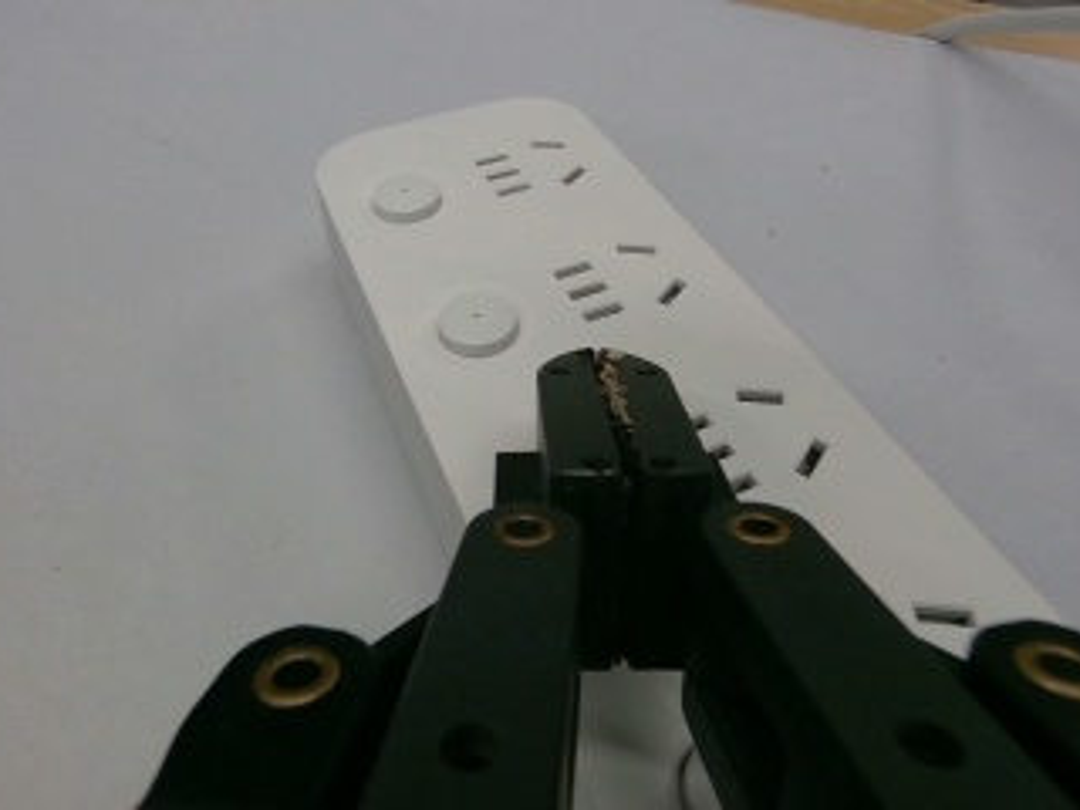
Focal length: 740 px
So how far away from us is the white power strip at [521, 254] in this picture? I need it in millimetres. 143 millimeters
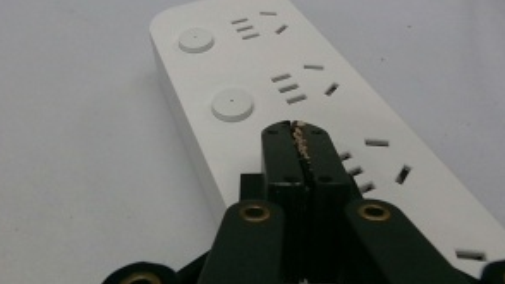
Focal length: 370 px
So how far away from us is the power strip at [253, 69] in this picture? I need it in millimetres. 142 millimeters
